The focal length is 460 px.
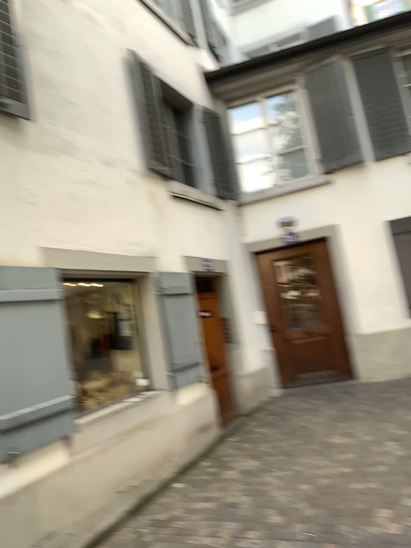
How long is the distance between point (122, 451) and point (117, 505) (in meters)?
0.39

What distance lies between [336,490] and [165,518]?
1.32 m

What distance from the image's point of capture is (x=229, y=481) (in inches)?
156

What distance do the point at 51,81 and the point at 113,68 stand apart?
1.13m

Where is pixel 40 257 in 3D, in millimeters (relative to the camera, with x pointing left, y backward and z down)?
(1220, -3375, -115)

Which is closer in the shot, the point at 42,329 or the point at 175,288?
the point at 42,329

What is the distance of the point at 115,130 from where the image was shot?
461 centimetres

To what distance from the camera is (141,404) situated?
4047 mm

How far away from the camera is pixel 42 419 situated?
305 centimetres

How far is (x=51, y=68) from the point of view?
12.8ft

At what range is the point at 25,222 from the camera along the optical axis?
3.31 metres

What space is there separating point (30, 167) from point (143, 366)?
2.31 m

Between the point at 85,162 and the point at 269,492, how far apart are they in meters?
3.17

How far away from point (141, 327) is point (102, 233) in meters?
1.17

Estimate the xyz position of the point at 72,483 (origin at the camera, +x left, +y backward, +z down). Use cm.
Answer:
(93, -319, 147)

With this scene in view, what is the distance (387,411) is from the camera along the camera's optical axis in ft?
16.4

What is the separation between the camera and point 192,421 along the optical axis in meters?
4.78

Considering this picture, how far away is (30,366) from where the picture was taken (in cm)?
305

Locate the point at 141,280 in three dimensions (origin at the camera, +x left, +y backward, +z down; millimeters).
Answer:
(670, -4723, 82)
